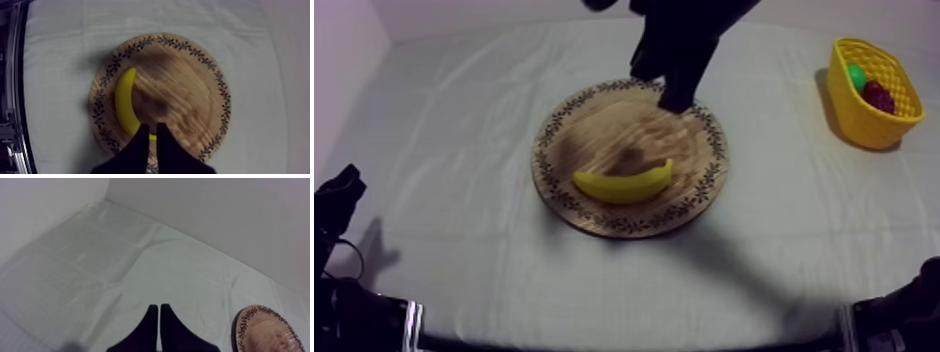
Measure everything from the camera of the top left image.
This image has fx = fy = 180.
the board at column 184, row 88 minus the banana at column 123, row 99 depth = 0.06 metres.
depth of the surface at column 189, row 121 = 0.37 metres.
measured depth of the narrow wedge at column 126, row 112 = 0.31 metres.
distance between the board at column 184, row 88 and the banana at column 123, row 99 = 0.13 metres.
greater camera distance (the surface at column 164, row 57, the surface at column 293, row 135) = The surface at column 293, row 135.
more distant of the surface at column 104, row 22 / the surface at column 259, row 66 = The surface at column 259, row 66.
distance from camera to the surface at column 90, row 58 = 0.33 metres.
